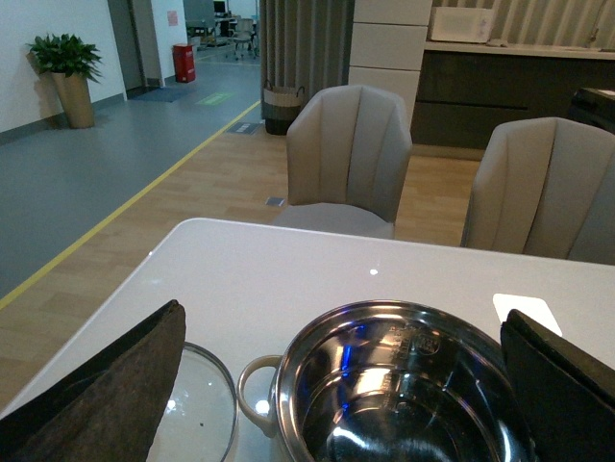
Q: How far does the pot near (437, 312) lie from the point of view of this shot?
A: 404 millimeters
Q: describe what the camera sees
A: A shiny metal pot and a round glass lid sit on a white table between two dark gripper fingers, with grey chairs, a potted plant and an office area behind.
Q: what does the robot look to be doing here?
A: It seems to be handling a metal pot and its glass lid on the table.
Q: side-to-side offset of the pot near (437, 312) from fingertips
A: 130 millimeters to the right
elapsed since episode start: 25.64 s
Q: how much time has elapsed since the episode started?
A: 25.64 s
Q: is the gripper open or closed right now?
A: Open, fingers spread apart
